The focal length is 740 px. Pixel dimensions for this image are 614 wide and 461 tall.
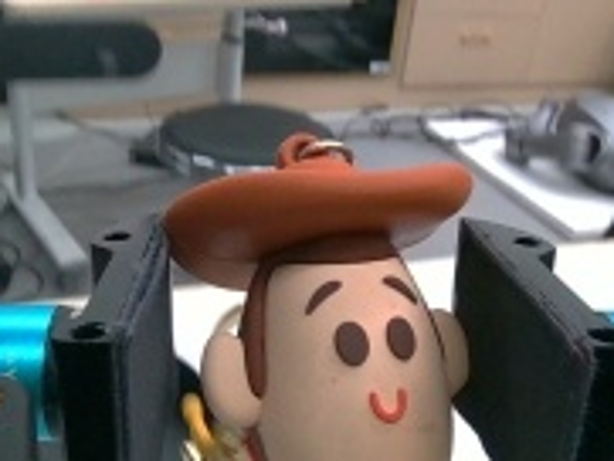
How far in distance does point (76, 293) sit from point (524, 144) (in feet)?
5.023

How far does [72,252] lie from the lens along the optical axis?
1611mm

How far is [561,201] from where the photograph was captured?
220.1 cm

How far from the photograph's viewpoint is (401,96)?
9.645 feet

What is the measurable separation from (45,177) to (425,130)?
54.11 inches

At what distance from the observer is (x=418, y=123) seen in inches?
110.37

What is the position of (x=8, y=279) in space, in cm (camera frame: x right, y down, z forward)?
(-67.2, 11.1, 159.8)

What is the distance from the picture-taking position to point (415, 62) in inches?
113.56

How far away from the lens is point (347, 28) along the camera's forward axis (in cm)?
280.0

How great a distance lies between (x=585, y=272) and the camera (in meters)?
0.556

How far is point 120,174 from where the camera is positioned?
2.187 metres

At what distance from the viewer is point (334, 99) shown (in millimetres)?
2850

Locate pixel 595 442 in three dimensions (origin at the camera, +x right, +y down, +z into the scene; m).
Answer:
(0.029, 0.021, 0.076)

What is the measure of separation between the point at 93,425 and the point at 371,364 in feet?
0.109

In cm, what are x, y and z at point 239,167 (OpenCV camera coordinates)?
(-11.3, -10.2, 119.4)
